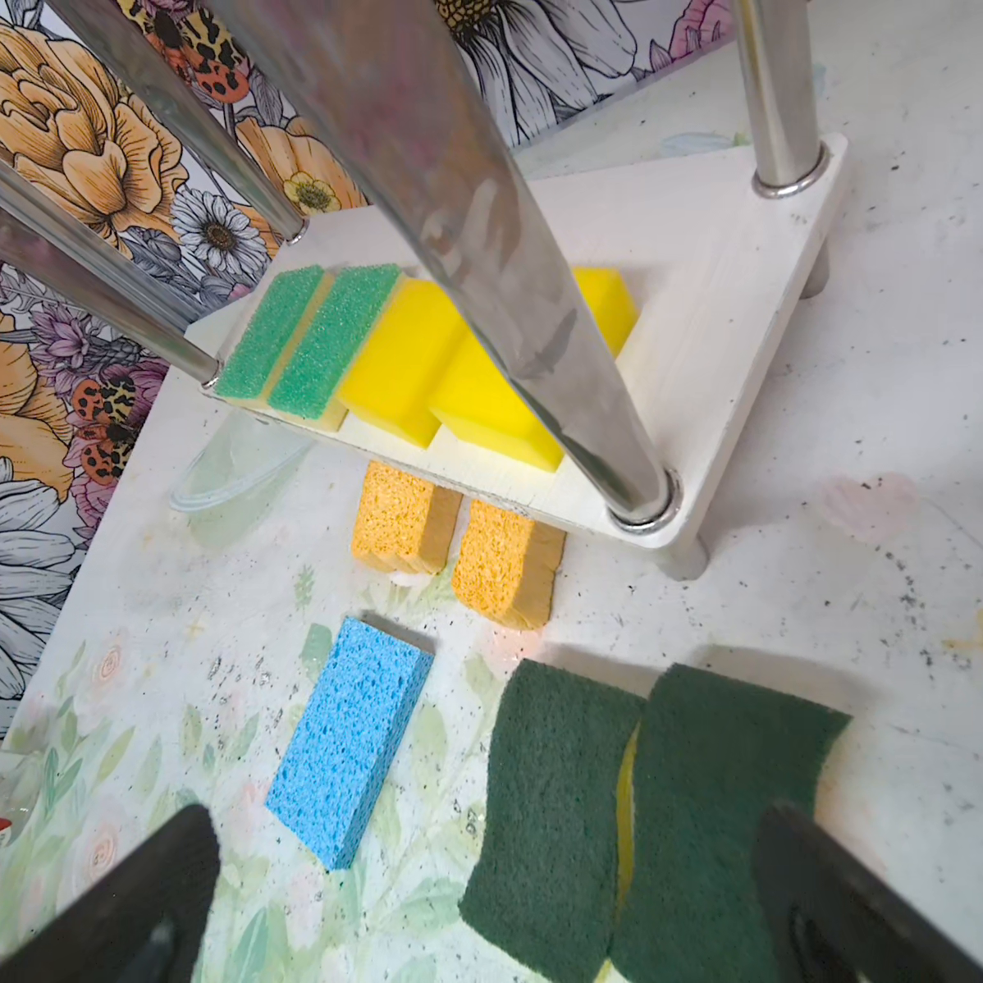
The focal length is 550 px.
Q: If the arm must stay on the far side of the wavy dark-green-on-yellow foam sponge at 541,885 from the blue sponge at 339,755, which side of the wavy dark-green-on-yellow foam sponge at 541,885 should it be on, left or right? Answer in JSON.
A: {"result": "right"}
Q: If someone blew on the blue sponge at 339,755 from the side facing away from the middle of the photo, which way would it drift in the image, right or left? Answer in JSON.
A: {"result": "right"}
